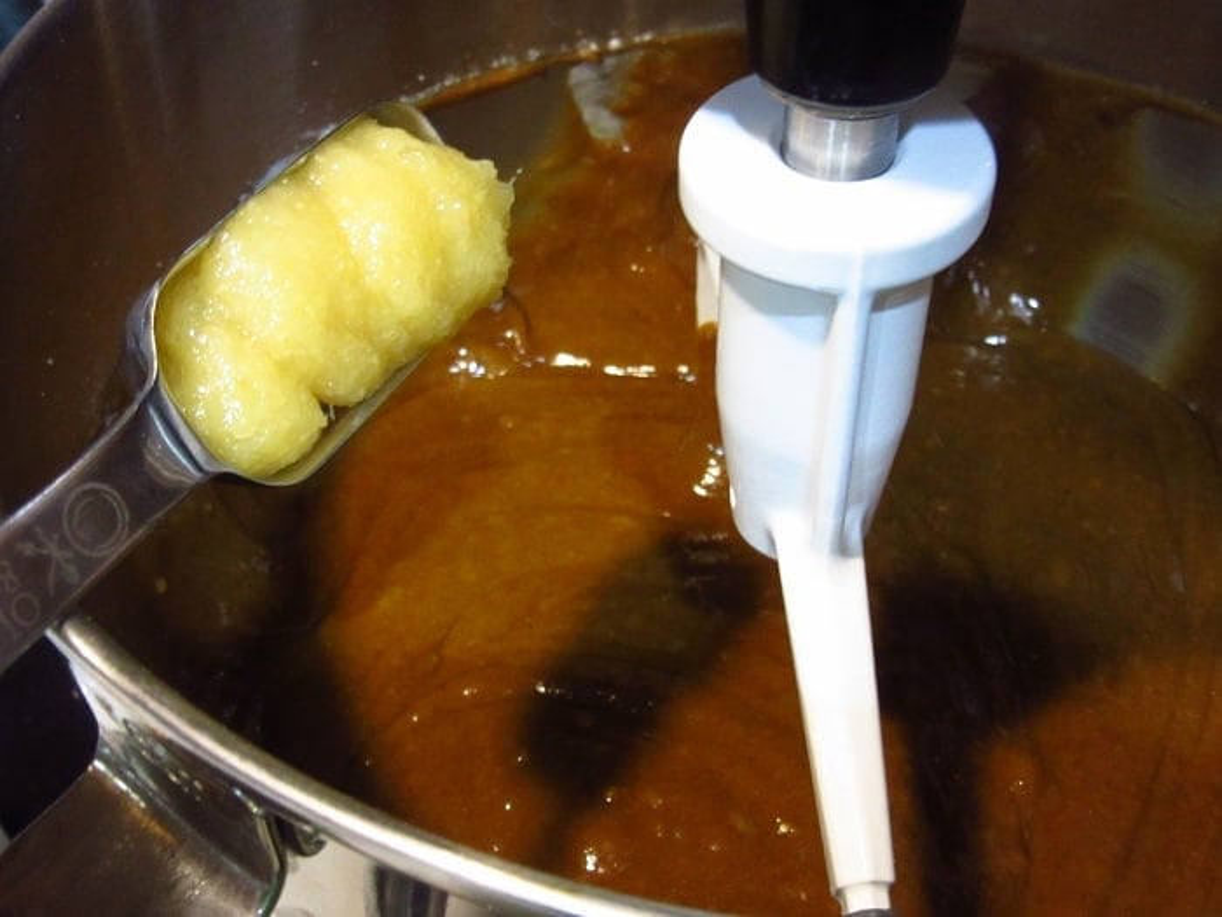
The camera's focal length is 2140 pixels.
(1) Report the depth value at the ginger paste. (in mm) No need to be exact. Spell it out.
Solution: two hundred fifty-one millimetres
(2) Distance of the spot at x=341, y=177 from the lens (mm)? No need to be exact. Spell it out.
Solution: two hundred fifty-seven millimetres
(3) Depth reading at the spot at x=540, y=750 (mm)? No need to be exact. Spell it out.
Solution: two hundred ninety-two millimetres
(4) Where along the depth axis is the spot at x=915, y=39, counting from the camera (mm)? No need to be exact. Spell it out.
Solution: one hundred ninety-six millimetres
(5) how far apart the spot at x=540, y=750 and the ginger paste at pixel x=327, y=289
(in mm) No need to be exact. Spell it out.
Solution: seventy-six millimetres
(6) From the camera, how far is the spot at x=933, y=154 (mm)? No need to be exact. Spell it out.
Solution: two hundred thirteen millimetres
